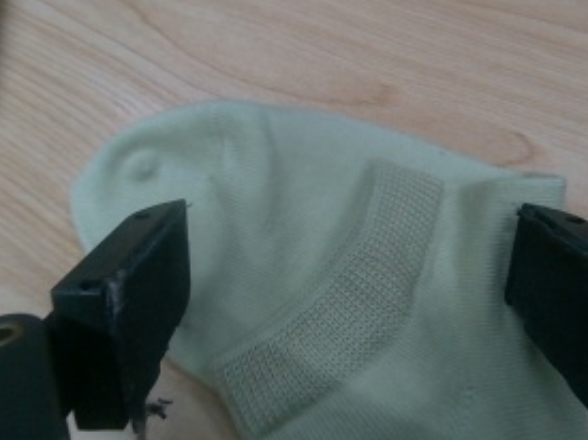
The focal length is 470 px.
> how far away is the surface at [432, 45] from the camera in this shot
~14.2 cm
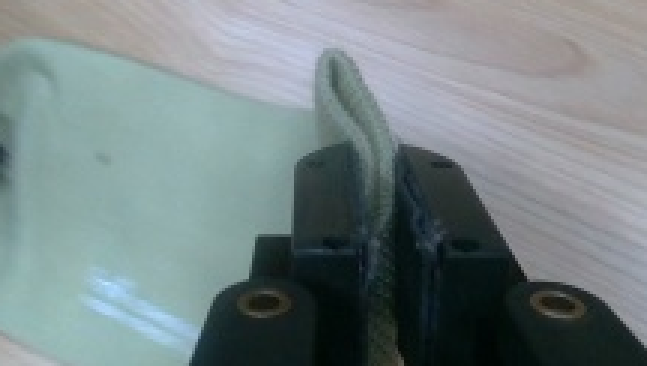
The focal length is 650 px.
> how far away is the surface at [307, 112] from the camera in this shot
~17.9 cm
